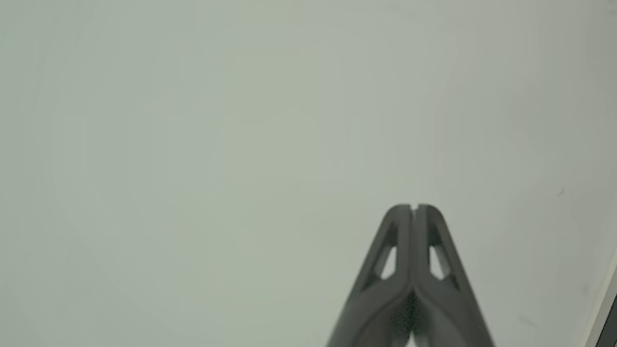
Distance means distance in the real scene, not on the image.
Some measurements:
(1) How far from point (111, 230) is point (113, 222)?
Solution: 1.8 centimetres
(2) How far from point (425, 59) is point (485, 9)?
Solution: 10.0 centimetres
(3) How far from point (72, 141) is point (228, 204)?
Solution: 22.7 centimetres
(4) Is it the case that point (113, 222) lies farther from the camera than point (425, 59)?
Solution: yes
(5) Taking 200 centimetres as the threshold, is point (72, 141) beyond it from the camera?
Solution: no
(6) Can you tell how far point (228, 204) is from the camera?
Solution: 75.6 centimetres
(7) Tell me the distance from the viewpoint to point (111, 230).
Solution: 80.7 centimetres
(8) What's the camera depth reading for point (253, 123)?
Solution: 68.6 centimetres
